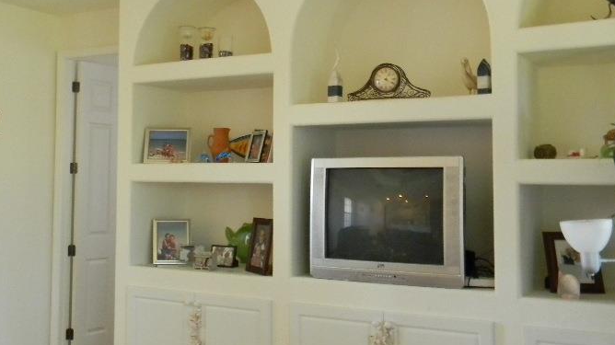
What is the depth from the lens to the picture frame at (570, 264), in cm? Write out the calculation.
Edges: (555, 230), (555, 292)
True span across the line of sight ≈ 31.6 cm
Span in pixels = 292 − 230 = 62 px
Focal length ≈ 760 px
Depth = focal length × true span ÷ span in pixels = 760 × 31.6 ÷ 62 = 387.4 cm
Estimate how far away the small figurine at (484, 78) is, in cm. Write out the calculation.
Edges: (483, 58), (483, 94)
True span across the line of sight ≈ 18.4 cm
Span in pixels = 94 − 58 = 36 px
Depth = focal length × true span ÷ span in pixels = 760 × 18.4 ÷ 36 = 388.4 cm
